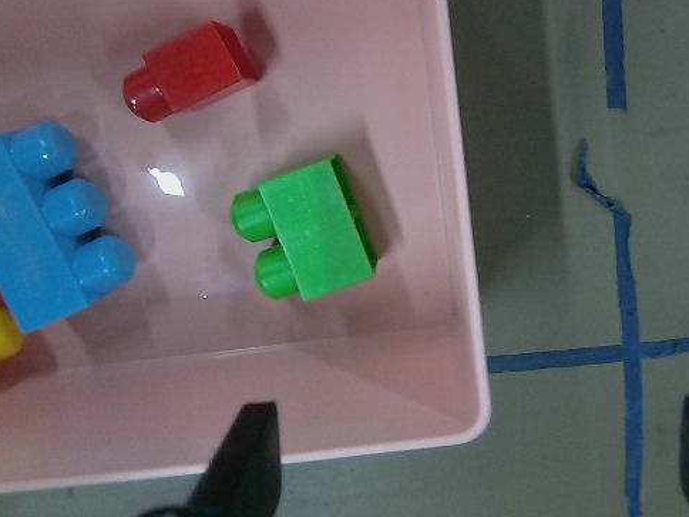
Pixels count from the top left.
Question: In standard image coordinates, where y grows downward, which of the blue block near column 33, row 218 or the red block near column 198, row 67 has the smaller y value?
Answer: the red block

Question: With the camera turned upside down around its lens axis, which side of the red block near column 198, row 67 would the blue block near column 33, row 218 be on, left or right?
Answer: right

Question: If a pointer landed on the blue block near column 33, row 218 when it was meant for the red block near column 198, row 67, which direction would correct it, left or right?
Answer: right

